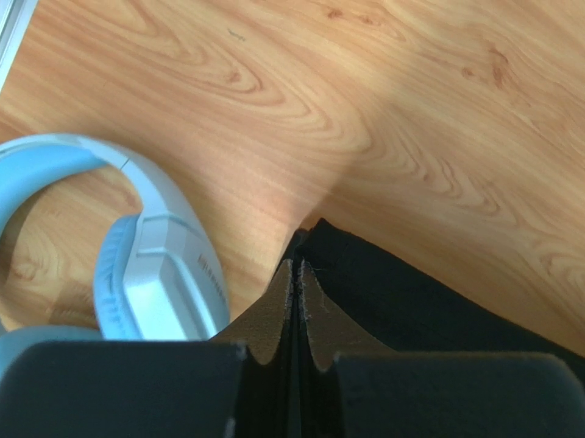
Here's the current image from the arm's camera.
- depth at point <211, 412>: 3.0 cm
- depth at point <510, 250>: 28.1 cm
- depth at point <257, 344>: 7.8 cm
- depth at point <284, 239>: 28.7 cm
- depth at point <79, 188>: 28.8 cm
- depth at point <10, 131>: 28.4 cm
